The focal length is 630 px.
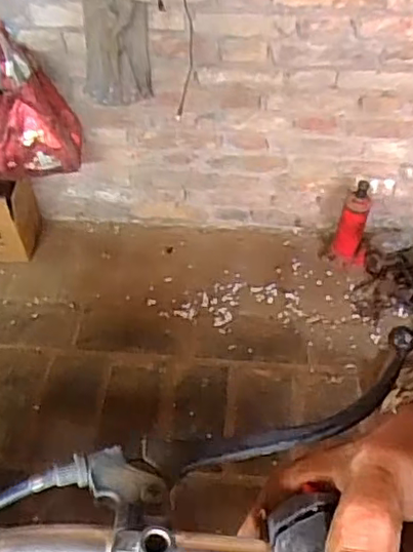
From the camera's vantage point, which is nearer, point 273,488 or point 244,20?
point 273,488

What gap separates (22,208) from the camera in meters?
1.868

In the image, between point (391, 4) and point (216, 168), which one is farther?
point (216, 168)

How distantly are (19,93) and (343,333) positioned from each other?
1019 millimetres

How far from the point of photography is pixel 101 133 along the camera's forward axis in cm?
177.1

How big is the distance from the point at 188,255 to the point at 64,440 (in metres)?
0.676

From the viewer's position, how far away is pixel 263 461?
1459 mm

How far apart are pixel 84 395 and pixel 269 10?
1.043 m

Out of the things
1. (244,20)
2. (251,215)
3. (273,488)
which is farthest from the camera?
(251,215)

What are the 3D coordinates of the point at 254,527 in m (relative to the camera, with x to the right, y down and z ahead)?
(0.023, 0.122, 0.300)

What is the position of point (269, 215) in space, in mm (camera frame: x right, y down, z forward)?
(196, -185, 1995)

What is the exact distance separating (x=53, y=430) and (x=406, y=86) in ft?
4.163

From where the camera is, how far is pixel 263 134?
1766mm

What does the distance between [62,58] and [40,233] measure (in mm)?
516

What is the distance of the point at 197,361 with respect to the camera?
1.635m

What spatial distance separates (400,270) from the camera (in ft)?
6.139

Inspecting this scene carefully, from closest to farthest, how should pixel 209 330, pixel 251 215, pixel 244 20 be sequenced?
pixel 244 20
pixel 209 330
pixel 251 215

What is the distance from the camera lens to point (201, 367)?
1620mm

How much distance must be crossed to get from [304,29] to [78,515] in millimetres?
1245

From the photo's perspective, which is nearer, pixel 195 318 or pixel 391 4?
pixel 391 4

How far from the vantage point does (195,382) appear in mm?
1580

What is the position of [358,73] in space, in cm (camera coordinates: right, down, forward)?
(38.8, -51.5, 165.3)

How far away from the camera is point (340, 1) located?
151.3 cm
